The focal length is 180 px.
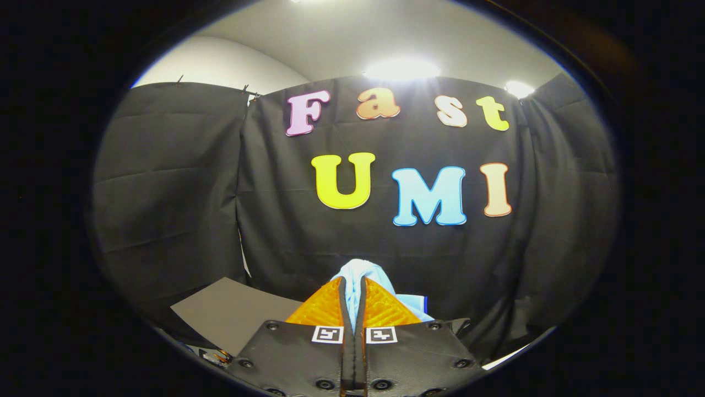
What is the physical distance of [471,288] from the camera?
0.764m

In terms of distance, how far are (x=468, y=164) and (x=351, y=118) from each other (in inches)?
25.53

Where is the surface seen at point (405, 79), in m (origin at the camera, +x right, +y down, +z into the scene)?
(0.273, -0.827, 0.747)

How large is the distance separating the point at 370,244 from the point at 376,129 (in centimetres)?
66.1

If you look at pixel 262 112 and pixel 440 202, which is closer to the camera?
pixel 440 202

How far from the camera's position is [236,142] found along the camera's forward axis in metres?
0.841

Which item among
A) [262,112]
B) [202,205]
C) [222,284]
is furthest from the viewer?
[262,112]

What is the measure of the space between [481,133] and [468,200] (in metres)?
0.416

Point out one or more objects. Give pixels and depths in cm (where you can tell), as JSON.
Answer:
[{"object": "light blue garment", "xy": [358, 270]}, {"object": "pale strip", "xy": [502, 359]}, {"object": "flat grey board", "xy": [231, 314], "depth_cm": 32.1}]

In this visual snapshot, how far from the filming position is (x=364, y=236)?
0.884 m

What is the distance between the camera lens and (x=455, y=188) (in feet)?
2.458

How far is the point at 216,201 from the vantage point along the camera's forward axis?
761mm

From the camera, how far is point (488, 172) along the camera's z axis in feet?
2.304

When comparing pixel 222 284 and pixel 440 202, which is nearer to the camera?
pixel 222 284

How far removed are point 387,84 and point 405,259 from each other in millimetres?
1084

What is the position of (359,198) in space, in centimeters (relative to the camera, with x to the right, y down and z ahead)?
(0.9, -4.5, 87.8)

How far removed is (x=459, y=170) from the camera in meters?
0.740

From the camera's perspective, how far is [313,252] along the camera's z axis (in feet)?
3.035
